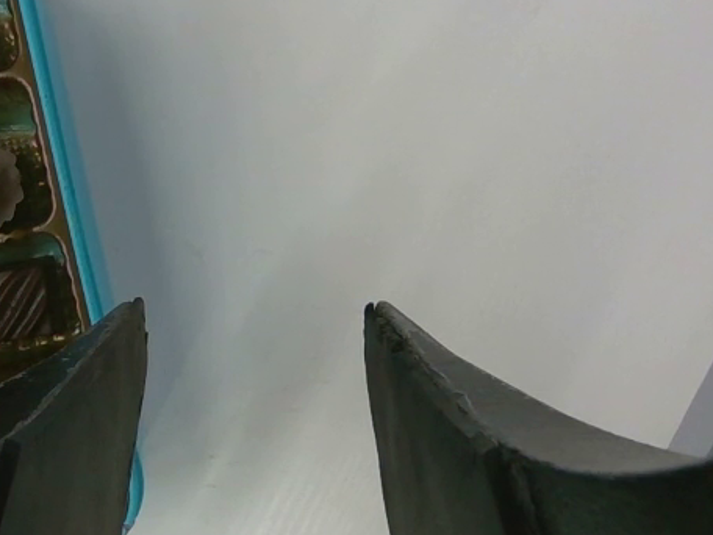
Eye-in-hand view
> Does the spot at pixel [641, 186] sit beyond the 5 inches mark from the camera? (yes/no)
Yes.
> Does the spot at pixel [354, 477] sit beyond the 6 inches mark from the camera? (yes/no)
Yes.
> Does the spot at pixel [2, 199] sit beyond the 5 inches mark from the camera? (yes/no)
Yes.
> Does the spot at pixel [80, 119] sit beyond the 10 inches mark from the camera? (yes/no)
No.
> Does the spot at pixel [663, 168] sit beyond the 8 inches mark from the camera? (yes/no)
Yes.
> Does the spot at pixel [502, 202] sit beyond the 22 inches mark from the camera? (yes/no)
No.
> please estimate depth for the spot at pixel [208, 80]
9.2 inches.
